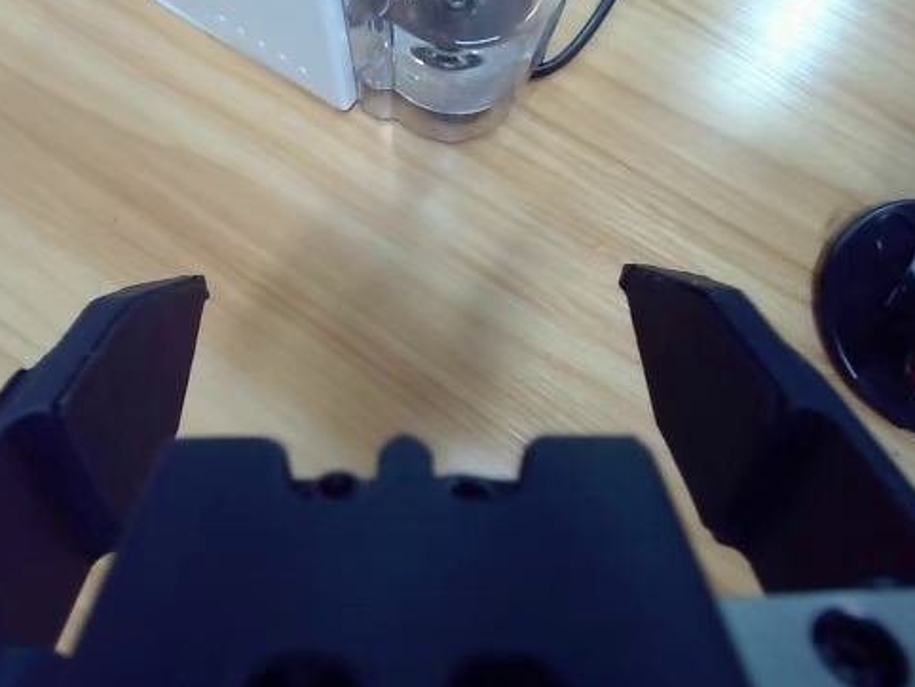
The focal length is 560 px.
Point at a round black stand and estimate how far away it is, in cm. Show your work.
Pixel: (887, 260)
Endpoints: (904, 202), (904, 427)
Span in the image = 427 - 202 = 225 px
Real span ≈ 10.4 cm
Depth = focal length * real span / span in the image = 560 * 10.4 / 225 = 25.9 cm
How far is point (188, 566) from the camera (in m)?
0.048
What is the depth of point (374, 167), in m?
0.275
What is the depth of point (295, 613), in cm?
4.4
